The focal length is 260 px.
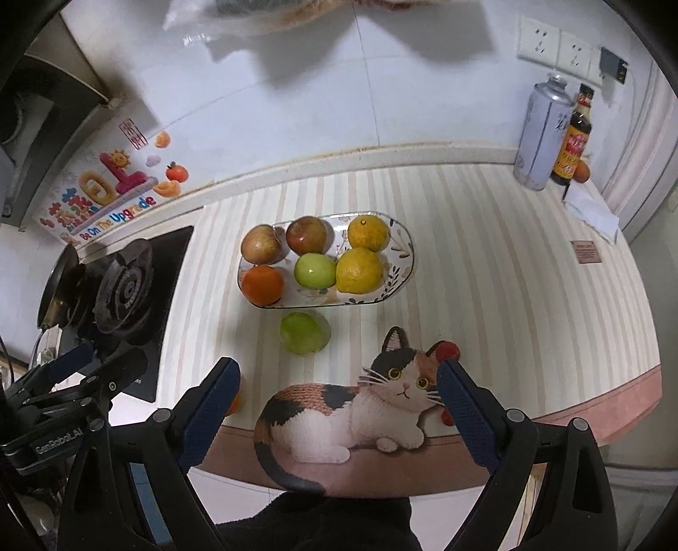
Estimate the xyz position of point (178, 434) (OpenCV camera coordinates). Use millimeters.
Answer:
(-50, 46, 62)

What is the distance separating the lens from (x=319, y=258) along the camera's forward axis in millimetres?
359

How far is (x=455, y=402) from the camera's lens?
3.59 inches

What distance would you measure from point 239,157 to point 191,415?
53.1 centimetres

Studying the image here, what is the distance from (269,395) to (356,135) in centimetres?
47.1

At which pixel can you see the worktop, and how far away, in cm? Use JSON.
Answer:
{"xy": [487, 263], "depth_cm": 35.9}

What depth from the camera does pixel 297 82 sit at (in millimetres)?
328

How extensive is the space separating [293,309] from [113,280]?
1.784 feet

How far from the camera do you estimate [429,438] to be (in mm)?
277

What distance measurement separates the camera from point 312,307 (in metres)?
0.36

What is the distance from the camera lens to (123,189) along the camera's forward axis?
0.49 meters

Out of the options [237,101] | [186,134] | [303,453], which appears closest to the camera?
[303,453]

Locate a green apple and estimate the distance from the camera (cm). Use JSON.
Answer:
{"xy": [304, 333], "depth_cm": 32.5}

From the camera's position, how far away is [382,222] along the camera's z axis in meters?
0.37

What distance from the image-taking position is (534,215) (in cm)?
37.3

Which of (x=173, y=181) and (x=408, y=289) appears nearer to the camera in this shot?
(x=408, y=289)

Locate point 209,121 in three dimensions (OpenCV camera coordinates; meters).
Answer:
(-0.241, -0.315, 0.378)

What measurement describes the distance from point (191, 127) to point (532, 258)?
26.04 inches

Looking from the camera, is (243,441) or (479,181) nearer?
(243,441)
